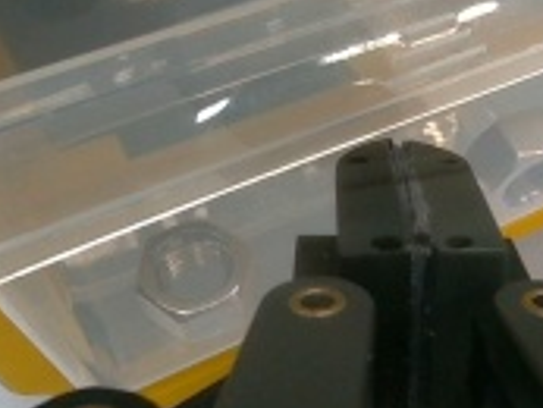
Tell me by how much the spot at pixel (415,290) is farther from the camera than the spot at pixel (541,346). [cm]
2.1
Tell me how far it is between the spot at pixel (541,346) and the spot at pixel (296,321). [cm]
2.8
What's the difference between how far the spot at pixel (375,249) is and how far the spot at pixel (227,406) is from the camera? [cm]
2.7
Where along the depth axis is the spot at pixel (296,321), counting from the camera? [cm]
8.0
